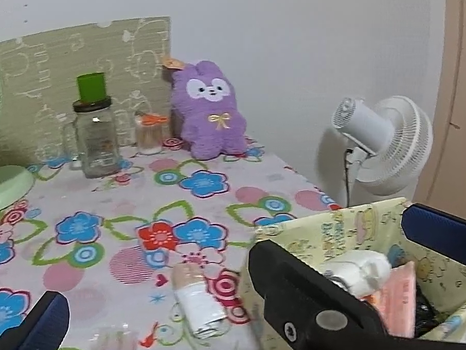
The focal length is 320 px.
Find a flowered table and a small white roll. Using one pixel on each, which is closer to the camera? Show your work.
Flowered table: pixel (94, 274), depth ≈ 35.9 cm
Small white roll: pixel (197, 300), depth ≈ 30.2 cm
Depths: 30.2 < 35.9
Answer: small white roll
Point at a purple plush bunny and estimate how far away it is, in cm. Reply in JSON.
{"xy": [210, 109], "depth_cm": 59.6}
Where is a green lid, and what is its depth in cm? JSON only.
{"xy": [92, 88], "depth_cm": 49.9}
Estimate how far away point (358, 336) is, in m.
0.055
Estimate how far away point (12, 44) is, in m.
0.510
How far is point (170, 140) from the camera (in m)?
0.712
